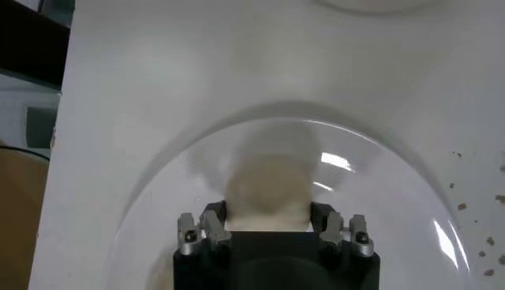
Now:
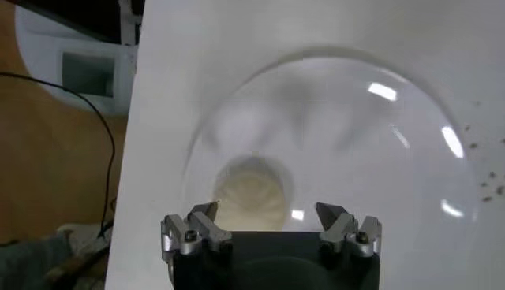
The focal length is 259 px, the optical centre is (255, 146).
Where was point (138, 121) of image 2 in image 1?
[53, 205]
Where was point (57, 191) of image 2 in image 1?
[22, 253]
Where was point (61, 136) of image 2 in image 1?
[28, 192]
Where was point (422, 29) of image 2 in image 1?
[383, 75]
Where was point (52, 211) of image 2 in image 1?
[14, 278]
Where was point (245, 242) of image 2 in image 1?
on the gripper
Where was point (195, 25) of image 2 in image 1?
[121, 87]
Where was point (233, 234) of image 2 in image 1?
on the gripper
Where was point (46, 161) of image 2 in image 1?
[10, 221]
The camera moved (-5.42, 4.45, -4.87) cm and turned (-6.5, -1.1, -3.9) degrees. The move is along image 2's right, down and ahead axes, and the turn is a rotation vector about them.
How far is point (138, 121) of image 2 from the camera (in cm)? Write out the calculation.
In image 1: (53, 205)
Lens distortion: small
With the camera's turn undone = (53, 205) rotated by (6.5, 1.1, 3.9) degrees = (62, 161)
Disparity in x = 62 − 138 = -76 px
Pixels from centre = 62 − 255 = -193 px
Depth = (focal length × move right − pixels from centre × move ahead) / disparity = (259 × (-5.42) − (-193) × (-4.87)) / (-76) = (-1403.78 − 939.91) / (-76) = -2343.69 / (-76) = 30.8 cm
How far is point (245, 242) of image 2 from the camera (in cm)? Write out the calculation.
In image 1: it moves with the camera, so can't triangulate
Estimated depth ≈ 15.7 cm
